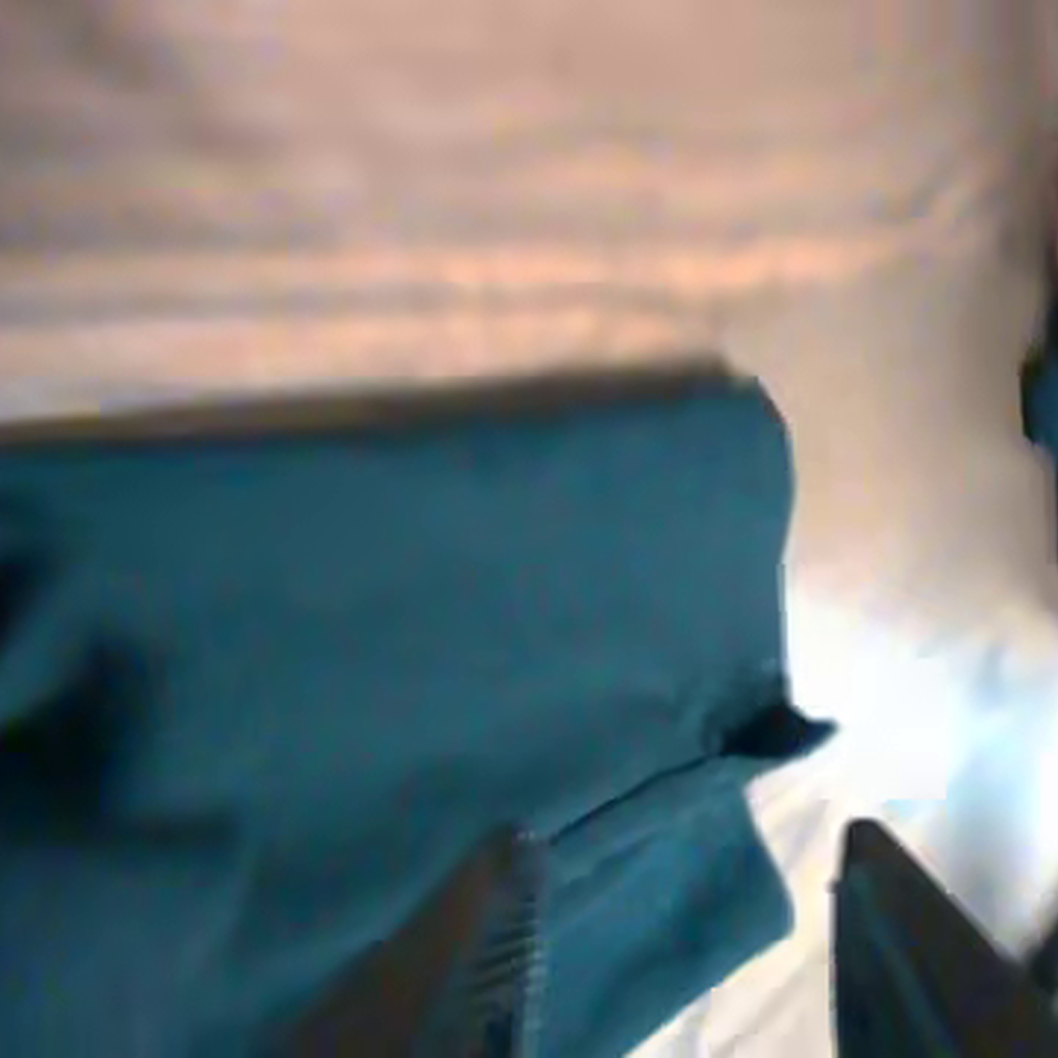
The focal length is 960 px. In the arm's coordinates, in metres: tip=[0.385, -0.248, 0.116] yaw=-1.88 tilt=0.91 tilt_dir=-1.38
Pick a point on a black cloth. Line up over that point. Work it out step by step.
Black cloth: pixel (157, 686)
Going straight down, the gripper lands at: (184, 683)
Offset right in the picture ≈ -0.005 m
Offset up in the picture ≈ 0.000 m
Picture right, in the arm's axes = (cos(yaw), sin(yaw)) = (cos(-1.88), sin(-1.88)) = (-0.304, -0.953)
Picture up, in the arm's axes = (-sin(yaw), cos(yaw)) = (0.953, -0.304)
Move = offset right * picture right + offset up * picture up = -0.005 * (-0.304, -0.953) + 0.000 * (0.953, -0.304) = (0.002, 0.005) m
Goal = tip + move = (0.385, -0.248) + (0.002, 0.005) = (0.387, -0.243) m
Length of the move = sqrt(0.002^2 + 0.005^2) = 0.005 m
Already lined up (within 0.02 m)? 0.005 < 0.02, so yes
